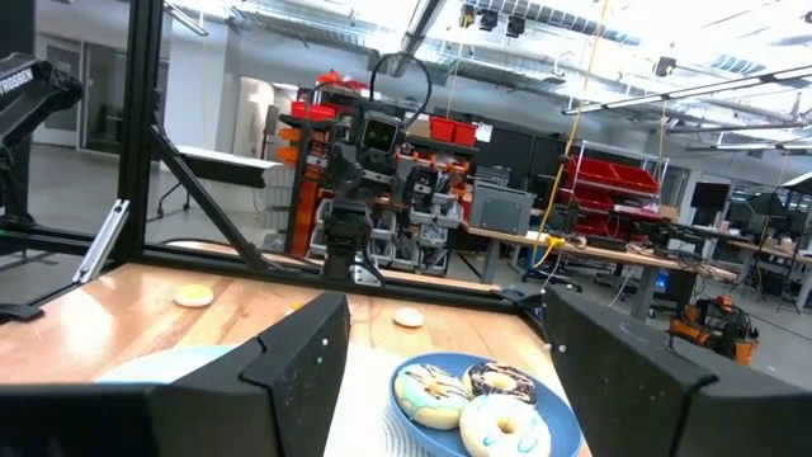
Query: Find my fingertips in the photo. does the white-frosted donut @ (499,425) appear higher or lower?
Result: Lower.
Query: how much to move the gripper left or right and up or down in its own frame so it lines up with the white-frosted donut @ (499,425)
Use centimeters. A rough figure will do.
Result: Right: 7 cm and down: 24 cm.
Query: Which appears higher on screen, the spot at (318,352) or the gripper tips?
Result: The gripper tips.
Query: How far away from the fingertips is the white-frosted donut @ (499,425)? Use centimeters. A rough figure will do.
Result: 32 cm.
